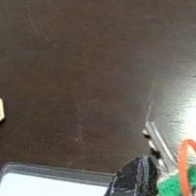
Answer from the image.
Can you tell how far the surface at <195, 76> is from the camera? 17.9 cm
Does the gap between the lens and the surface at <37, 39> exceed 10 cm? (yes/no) yes
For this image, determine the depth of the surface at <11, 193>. 17.0 cm
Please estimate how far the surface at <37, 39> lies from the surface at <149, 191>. 15.0 cm
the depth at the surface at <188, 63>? 18.5 cm
